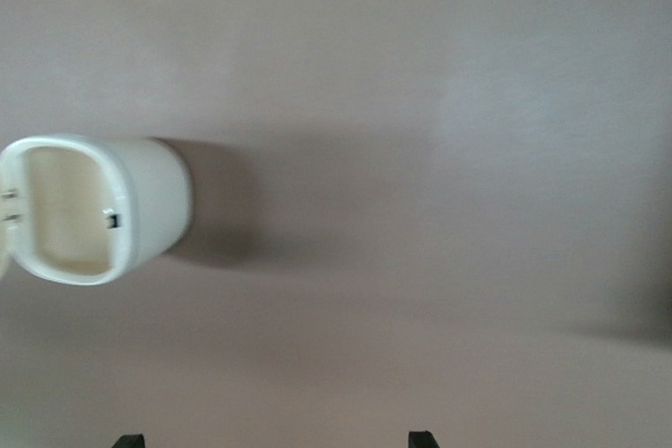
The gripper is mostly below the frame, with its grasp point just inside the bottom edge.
Prompt: I need to point straight at the trash can at pixel (149,201). How much left/right, how much up/down? Give it in meters. Number only. Count right and up as positive.
Response: -0.137, 0.089

Prompt: Given the gripper's current pointing direction, how far ahead of the fingertips is the trash can at pixel (149,201)? Give it in meters. Number only.
Response: 0.260

